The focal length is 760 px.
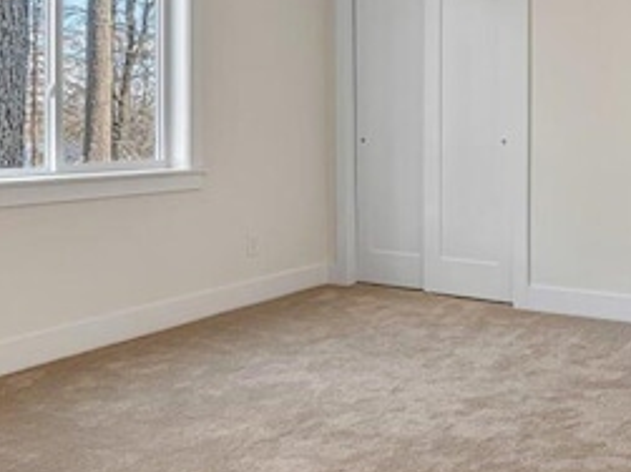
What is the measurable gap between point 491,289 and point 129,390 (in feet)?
6.54

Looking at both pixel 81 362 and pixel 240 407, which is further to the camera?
pixel 81 362

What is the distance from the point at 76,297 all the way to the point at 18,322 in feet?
0.85

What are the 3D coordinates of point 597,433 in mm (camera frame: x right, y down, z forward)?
(930, 651, 2473)

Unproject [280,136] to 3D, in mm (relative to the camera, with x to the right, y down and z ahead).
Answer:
(-181, -602, 4648)

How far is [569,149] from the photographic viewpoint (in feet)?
12.6

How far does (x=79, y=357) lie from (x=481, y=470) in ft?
6.72

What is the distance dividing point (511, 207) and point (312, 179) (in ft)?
4.43

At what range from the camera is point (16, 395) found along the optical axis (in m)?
3.30

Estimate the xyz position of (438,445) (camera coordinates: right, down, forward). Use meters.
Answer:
(0.41, 0.66, 2.51)

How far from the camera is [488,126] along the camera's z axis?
13.8 feet

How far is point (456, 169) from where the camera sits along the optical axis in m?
4.40

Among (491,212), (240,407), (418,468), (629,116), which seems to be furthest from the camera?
(491,212)

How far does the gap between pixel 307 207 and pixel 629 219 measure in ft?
6.66

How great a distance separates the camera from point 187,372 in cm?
343

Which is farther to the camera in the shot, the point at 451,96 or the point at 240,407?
the point at 451,96

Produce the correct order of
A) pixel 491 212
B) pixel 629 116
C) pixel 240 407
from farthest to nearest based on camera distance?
pixel 491 212
pixel 629 116
pixel 240 407

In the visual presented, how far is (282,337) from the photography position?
385 cm

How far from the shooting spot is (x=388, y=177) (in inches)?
189

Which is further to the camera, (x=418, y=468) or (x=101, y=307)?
(x=101, y=307)

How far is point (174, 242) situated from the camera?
4.16 metres

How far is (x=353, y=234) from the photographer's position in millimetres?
4982

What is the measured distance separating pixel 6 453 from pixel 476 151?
8.63 ft
